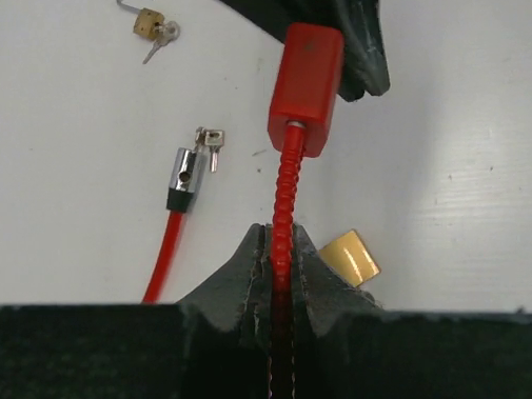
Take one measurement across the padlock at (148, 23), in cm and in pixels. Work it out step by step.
True size ≈ 3.0 cm
Edges: (143, 37), (153, 11)
Apparent size = √((153 − 143)² + (37 − 11)²) = 28 px
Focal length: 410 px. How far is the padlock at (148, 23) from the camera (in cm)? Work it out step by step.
Depth = focal length × true size / apparent size = 410 × 3.0 / 28 = 43.9 cm
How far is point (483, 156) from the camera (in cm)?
30.6
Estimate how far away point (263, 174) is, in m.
0.377
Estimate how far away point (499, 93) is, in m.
0.306
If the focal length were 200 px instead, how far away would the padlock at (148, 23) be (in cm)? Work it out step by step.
Depth = focal length × true size / apparent size = 200 × 3.0 / 28 = 21.4 cm
